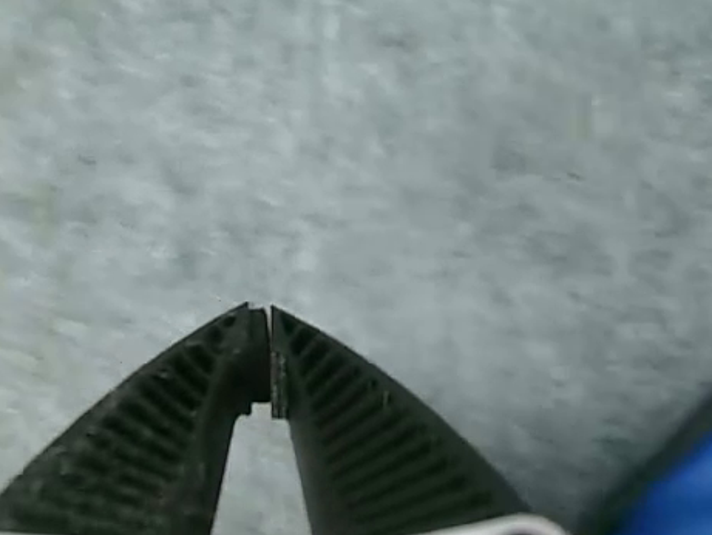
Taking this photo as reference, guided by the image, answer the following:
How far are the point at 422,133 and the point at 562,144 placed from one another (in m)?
0.04

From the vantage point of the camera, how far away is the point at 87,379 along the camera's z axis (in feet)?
0.68

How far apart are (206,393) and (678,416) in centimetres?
18.4

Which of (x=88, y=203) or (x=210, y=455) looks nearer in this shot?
(x=210, y=455)

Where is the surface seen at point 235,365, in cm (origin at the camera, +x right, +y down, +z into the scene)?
(-2.1, 1.7, 11.9)

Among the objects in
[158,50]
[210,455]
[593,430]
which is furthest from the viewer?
[593,430]

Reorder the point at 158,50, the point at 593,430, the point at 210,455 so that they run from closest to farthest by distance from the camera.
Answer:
the point at 210,455, the point at 158,50, the point at 593,430

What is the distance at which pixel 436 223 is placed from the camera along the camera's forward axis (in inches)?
8.39

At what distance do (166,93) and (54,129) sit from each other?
0.03 meters

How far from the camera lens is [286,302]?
209 millimetres

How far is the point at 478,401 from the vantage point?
0.745 feet

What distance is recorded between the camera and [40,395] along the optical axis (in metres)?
0.20

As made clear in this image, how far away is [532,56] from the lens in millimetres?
208

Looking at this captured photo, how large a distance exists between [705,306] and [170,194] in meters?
0.17

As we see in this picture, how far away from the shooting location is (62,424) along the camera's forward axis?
20.9 centimetres

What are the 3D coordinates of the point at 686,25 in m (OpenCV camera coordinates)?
(0.098, -0.072, 0.213)

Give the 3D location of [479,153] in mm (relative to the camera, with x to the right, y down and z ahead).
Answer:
(37, -34, 211)

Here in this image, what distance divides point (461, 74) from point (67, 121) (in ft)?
0.37

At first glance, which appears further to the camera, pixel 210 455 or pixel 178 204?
pixel 178 204

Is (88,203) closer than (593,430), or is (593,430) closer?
(88,203)

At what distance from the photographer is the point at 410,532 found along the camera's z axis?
0.08 meters

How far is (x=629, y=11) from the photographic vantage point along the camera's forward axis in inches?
8.26

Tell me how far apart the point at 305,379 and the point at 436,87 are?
11.9 cm
